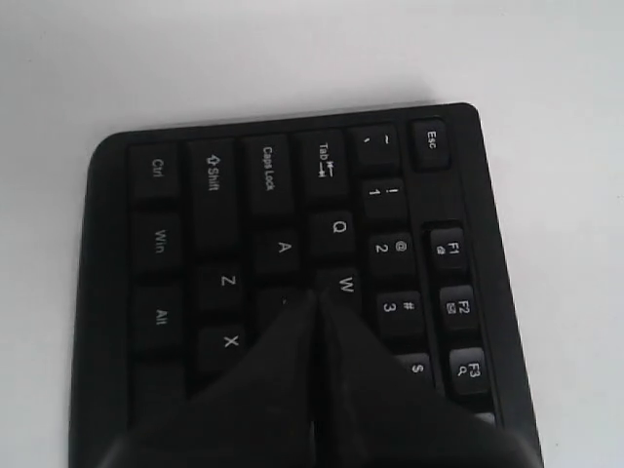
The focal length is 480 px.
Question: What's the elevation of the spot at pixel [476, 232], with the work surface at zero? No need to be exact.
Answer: Its height is 19 millimeters.

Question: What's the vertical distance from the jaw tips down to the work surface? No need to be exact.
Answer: I'd estimate 51 millimeters.

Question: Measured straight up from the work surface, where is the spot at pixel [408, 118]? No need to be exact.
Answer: It's 18 millimeters up.

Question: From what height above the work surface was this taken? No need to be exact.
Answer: The camera is at 176 millimeters.

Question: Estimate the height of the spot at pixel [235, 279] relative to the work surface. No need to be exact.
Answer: It's 18 millimeters up.

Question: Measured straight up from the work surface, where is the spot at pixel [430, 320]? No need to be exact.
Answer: Its height is 19 millimeters.

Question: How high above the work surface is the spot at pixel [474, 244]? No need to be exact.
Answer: It's 19 millimeters up.

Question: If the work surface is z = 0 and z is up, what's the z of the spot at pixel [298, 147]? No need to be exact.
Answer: It's 19 millimeters up.

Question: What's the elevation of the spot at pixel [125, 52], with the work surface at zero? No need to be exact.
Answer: Its height is 0 millimeters.

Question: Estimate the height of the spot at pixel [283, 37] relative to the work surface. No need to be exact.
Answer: Its height is 0 millimeters.

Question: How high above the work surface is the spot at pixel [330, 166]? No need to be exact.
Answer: It's 20 millimeters up.

